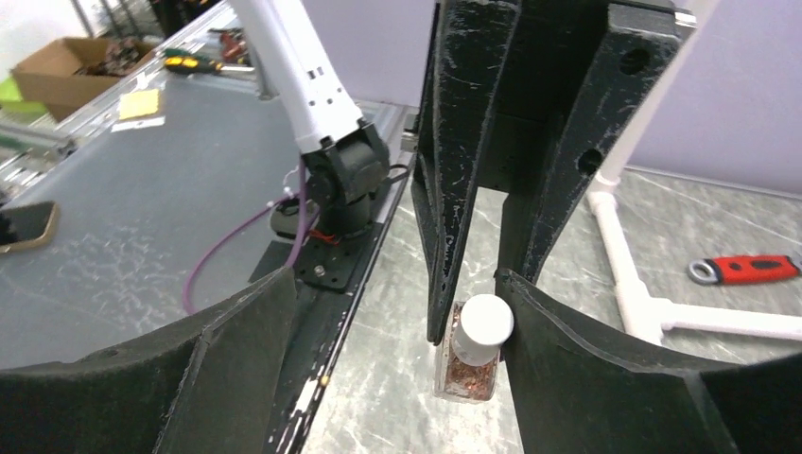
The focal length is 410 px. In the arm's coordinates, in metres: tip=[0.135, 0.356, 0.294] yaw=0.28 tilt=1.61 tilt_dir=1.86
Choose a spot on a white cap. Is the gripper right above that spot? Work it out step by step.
White cap: pixel (482, 331)
Where the gripper would land: below the picture
Error right in the picture ≈ 0.026 m
Error up in the picture ≈ -0.030 m (measured in the arm's xy plane; from this camera angle, the point appears above the landing spot)
Picture right, in the arm's axes = (cos(yaw), sin(yaw)) = (cos(0.28), sin(0.28)) = (0.961, 0.276)
Picture up, in the arm's axes = (-sin(yaw), cos(yaw)) = (-0.276, 0.961)
Move = error right * picture right + error up * picture up = 0.026 * (0.961, 0.276) + (-0.030) * (-0.276, 0.961) = (0.033, -0.022) m
Goal = tip + move = (0.135, 0.356) + (0.033, -0.022) = (0.168, 0.334) m
Distance to move = sqrt(0.033^2 + (-0.022)^2) = 0.040 m
Lined up (within 0.02 m)? 0.040 >= 0.02, so no
